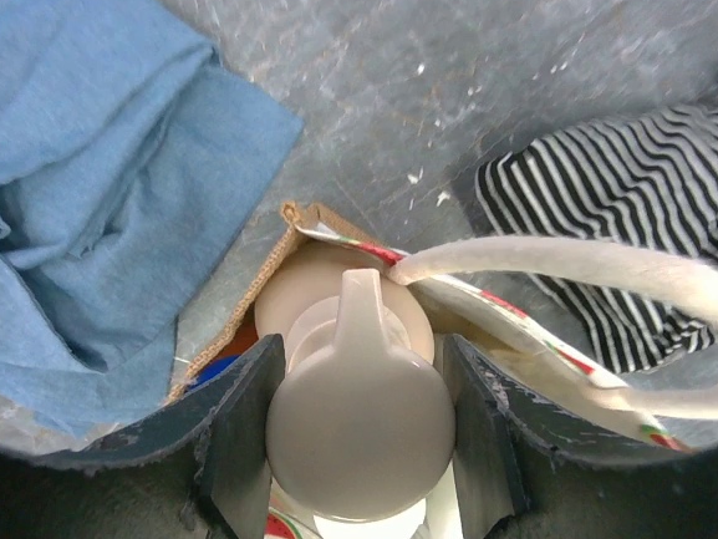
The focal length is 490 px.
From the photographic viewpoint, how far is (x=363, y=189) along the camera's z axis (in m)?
0.344

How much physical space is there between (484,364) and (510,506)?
0.047 m

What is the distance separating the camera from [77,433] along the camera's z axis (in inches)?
12.68

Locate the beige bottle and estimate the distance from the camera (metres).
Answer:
[361,405], 0.117 metres

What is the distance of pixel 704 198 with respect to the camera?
0.296 m

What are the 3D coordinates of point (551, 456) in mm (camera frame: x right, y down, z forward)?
(24, 23, 60)

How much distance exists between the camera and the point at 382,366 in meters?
0.120

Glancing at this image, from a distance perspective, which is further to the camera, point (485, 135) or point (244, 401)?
point (485, 135)

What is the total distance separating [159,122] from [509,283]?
0.853 feet

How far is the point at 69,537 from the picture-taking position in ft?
0.141

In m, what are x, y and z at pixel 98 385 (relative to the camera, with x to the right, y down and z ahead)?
(-0.173, 0.077, 0.324)

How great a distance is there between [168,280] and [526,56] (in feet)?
0.948

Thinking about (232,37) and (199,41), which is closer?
(199,41)

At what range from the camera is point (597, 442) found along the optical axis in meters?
0.068

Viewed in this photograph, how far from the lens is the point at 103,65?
0.947ft

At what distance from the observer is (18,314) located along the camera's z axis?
0.294 metres

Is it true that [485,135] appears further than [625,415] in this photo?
Yes

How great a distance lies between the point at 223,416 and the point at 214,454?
0.012m
